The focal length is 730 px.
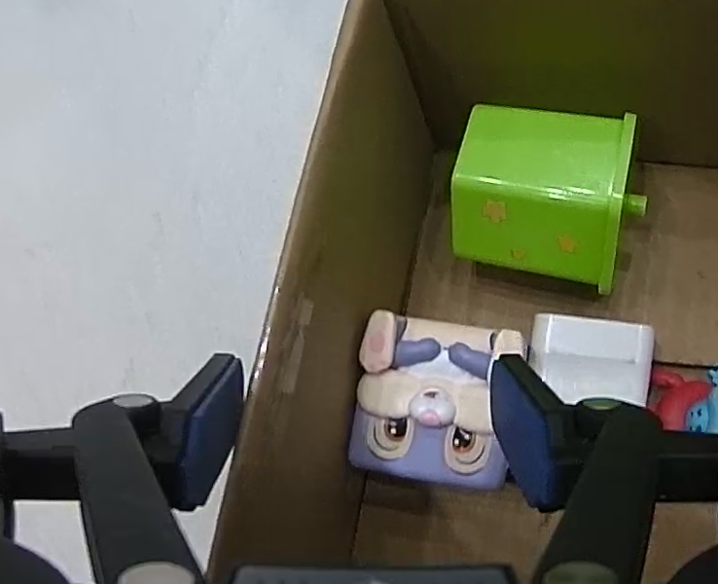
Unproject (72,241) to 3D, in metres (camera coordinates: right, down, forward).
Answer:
(-0.119, -0.019, 0.285)

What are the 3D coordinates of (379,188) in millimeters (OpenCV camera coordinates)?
(6, -28, 198)

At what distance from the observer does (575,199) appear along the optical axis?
182mm

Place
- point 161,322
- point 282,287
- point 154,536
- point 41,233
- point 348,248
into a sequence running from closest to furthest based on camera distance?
point 154,536
point 282,287
point 348,248
point 161,322
point 41,233

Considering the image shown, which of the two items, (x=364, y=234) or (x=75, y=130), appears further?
(x=75, y=130)

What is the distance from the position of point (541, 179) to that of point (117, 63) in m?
0.219

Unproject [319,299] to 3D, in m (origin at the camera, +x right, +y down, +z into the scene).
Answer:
(-0.009, 0.002, 0.169)

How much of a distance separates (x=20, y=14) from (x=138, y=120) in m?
0.130

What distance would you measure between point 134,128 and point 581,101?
0.188 m

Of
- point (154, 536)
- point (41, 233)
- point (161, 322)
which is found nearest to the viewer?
point (154, 536)

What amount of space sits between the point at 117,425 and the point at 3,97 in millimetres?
298

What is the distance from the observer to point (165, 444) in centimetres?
10.1

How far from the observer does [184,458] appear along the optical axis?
10.2 centimetres

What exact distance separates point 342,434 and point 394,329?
32mm

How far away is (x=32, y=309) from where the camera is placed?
28.0cm

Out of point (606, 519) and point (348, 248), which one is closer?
point (606, 519)

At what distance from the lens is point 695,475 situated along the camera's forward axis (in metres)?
0.090

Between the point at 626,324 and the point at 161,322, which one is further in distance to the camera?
the point at 161,322

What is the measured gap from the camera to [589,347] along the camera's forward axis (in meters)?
0.194

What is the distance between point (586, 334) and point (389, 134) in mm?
79

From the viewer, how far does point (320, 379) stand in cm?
17.5

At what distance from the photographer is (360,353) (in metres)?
0.194

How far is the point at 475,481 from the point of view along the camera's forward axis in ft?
0.607
